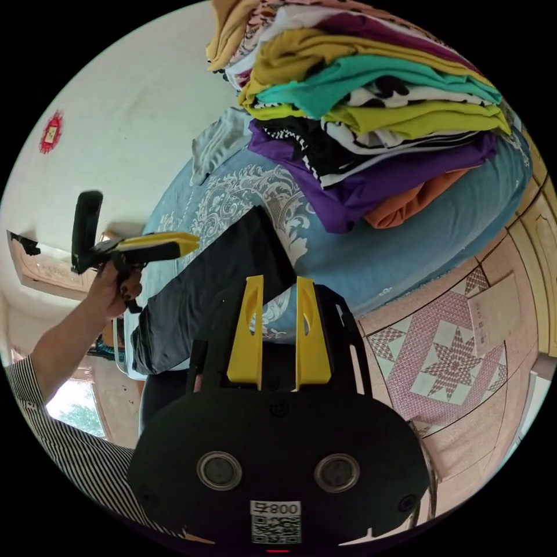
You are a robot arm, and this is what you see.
Query: I'd like to know which is nearer the camera: the spot at <277, 185> or the spot at <336, 172>. Reply in plain English.
Result: Going with the spot at <336, 172>.
Query: Estimate the camera's range to the spot at <304, 376>. Reply in plain English.
Result: Close to 6.1 centimetres.
Query: What's the spatial distance between the spot at <336, 172> and the spot at <347, 203>? Reply in plain English.
Result: ~3.6 centimetres
Query: Quick one: depth of the spot at <353, 257>? Reply in plain English.
Result: It's roughly 21.6 centimetres from the lens.
Query: How much distance separates the camera from the spot at <347, 203>? Reply in plain English.
Result: I'd say 15.5 centimetres.
Query: Report the depth value at the spot at <256, 171>. Reply in plain English.
Result: 37.0 centimetres or so.
